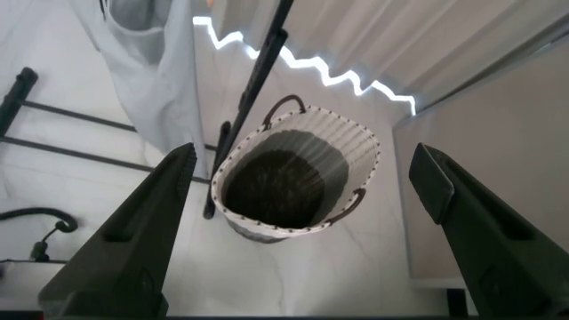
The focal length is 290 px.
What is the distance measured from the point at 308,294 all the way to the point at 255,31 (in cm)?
115.3

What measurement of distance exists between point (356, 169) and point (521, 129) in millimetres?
611

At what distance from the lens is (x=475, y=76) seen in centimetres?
139.0

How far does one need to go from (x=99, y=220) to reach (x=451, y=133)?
1418 mm

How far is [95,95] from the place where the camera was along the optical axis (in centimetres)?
108.5

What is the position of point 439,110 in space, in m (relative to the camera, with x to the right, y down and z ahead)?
(0.738, -0.229, 1.334)

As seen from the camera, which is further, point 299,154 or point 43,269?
point 299,154

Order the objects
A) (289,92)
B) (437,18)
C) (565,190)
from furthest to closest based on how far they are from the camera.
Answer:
(289,92), (437,18), (565,190)

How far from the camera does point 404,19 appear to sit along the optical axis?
1196mm

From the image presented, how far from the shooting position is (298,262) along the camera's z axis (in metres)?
1.13

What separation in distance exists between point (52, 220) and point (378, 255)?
4.028 ft

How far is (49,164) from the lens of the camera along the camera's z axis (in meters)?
0.95

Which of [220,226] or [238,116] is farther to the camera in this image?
[220,226]

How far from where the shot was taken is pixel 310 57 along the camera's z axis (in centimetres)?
147.5

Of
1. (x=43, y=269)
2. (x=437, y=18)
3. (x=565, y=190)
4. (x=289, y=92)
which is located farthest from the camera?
(x=289, y=92)

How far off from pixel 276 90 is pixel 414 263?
3.339 feet

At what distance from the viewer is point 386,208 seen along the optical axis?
135.4cm

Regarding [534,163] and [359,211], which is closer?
[534,163]

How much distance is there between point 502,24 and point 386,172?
783 millimetres

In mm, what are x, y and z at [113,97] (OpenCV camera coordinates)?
(-652, -241, 1105)

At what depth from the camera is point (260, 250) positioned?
1.09m

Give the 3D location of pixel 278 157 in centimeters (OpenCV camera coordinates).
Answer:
(-1.3, -0.8, 114.0)

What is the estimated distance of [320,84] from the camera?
1.49m
